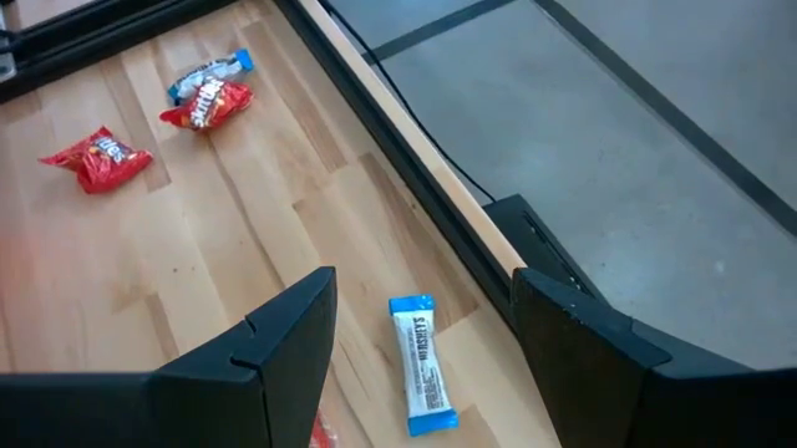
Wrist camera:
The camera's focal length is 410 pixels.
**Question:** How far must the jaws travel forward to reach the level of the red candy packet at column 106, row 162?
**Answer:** Close to 10.6 in.

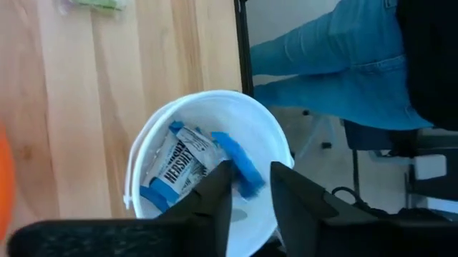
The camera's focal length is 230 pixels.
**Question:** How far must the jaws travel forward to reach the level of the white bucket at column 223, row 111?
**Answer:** Close to 5.0 in.

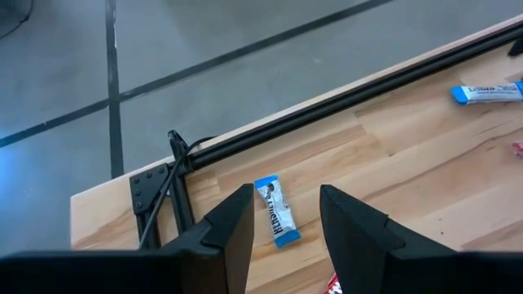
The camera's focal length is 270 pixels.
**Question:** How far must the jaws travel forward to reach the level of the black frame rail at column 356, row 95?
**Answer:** Close to 12.5 in.

